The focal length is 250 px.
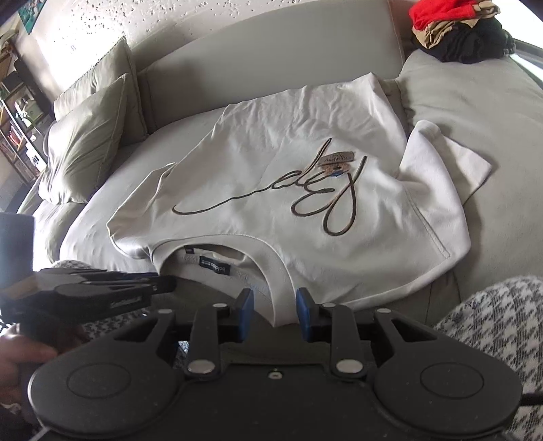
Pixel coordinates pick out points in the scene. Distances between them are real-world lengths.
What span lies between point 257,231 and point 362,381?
0.208 meters

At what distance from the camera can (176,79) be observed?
68.3 cm

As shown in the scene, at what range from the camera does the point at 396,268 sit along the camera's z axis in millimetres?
185

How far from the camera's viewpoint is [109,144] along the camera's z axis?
65.0 centimetres

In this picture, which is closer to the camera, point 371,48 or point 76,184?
point 371,48

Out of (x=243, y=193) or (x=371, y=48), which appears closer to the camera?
(x=243, y=193)

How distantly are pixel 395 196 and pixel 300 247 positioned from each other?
0.104 metres

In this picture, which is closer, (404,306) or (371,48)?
(404,306)

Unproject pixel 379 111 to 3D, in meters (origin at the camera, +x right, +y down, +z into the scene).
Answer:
(0.174, -0.208, 0.363)

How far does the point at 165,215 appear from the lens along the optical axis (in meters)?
0.339

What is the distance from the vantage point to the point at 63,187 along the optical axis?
2.069 ft

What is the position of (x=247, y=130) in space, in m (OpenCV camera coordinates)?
(-0.059, -0.211, 0.476)

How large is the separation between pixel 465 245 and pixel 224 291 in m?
0.216

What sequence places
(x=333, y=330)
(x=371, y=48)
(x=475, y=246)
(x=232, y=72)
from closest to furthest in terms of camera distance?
(x=333, y=330) → (x=475, y=246) → (x=371, y=48) → (x=232, y=72)

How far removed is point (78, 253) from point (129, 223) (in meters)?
0.165

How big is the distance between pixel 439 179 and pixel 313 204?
134 millimetres

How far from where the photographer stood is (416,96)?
34.8cm

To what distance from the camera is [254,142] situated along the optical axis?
0.427 meters

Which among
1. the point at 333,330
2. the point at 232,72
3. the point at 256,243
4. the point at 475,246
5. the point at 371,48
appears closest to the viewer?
the point at 333,330

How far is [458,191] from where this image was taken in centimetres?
19.7

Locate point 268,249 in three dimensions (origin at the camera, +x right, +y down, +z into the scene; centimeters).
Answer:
(-0.7, 1.3, 22.6)

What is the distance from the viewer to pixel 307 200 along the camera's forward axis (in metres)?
0.265

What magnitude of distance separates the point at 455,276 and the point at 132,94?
1.012m
